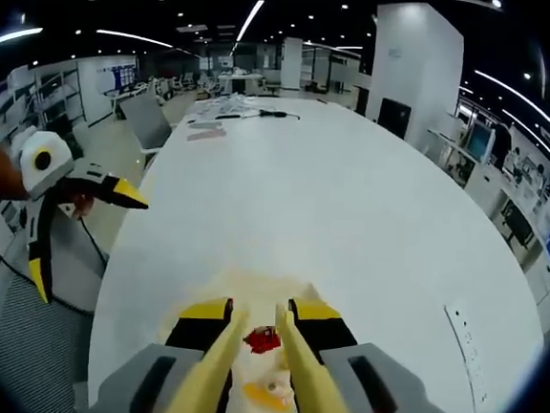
<question>By what amount is the spot at pixel (x=369, y=80) deeper than the spot at pixel (x=384, y=103)?
(A) 0.6 m
(B) 1.1 m
(C) 2.1 m
(D) 0.3 m</question>
<answer>(A)</answer>
<question>Report the point-to-point distance between the spot at pixel (x=384, y=103) and the spot at pixel (x=262, y=94).
(A) 2.2 m
(B) 5.9 m
(C) 3.6 m</question>
<answer>(C)</answer>
<question>Tell me how far it is between the spot at pixel (x=292, y=85) and the spot at pixel (x=178, y=237).
(A) 6.6 m
(B) 3.7 m
(C) 11.7 m</question>
<answer>(A)</answer>
<question>Estimate the camera's range to the spot at pixel (x=178, y=237).
(A) 0.6 m
(B) 0.3 m
(C) 2.0 m
(D) 1.1 m</question>
<answer>(B)</answer>
<question>What is the distance between the camera and the spot at pixel (x=292, y=85)?
(A) 5.6 m
(B) 3.1 m
(C) 0.9 m
(D) 1.7 m</question>
<answer>(A)</answer>
